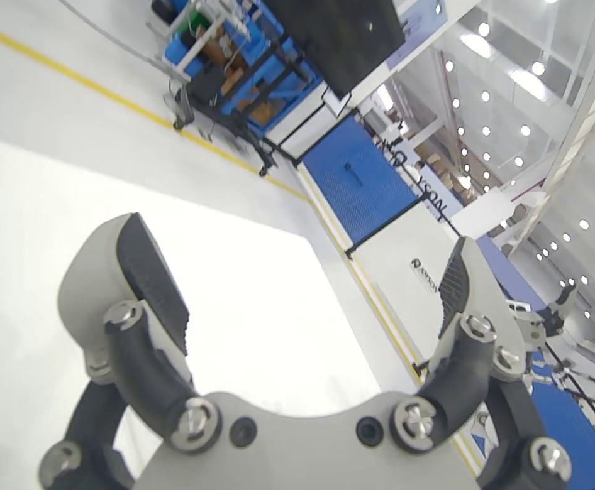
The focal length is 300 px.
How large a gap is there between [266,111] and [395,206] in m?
1.772

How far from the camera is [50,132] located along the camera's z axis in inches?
49.28

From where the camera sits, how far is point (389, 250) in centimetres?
333.6

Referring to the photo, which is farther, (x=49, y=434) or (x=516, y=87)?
(x=516, y=87)

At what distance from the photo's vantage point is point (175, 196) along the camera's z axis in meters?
1.689

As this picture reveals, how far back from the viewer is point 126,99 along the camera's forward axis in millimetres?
1824

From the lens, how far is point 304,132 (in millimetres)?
3669

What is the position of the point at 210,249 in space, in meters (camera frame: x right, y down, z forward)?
(-0.153, 0.008, 0.538)

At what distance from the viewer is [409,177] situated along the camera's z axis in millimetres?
3300

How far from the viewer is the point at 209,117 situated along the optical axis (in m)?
2.397

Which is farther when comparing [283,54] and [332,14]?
[283,54]

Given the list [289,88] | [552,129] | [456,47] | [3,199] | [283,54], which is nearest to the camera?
[3,199]

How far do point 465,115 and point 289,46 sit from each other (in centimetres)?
566.8

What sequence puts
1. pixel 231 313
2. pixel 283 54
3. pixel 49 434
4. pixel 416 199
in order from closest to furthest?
1. pixel 49 434
2. pixel 231 313
3. pixel 283 54
4. pixel 416 199

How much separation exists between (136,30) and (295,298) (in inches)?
122.07

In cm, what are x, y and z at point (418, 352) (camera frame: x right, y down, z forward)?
(123.8, 110.5, 305.8)

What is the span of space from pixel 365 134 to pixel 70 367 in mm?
3778

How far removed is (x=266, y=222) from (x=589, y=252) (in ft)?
23.325

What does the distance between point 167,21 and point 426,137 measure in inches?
221.53

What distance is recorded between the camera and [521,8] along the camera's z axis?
16.214 ft

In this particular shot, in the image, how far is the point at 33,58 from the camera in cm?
137.9

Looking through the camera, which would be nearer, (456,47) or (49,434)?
(49,434)

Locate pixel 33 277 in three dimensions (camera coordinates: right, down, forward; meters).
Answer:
(-0.259, 0.032, 0.296)
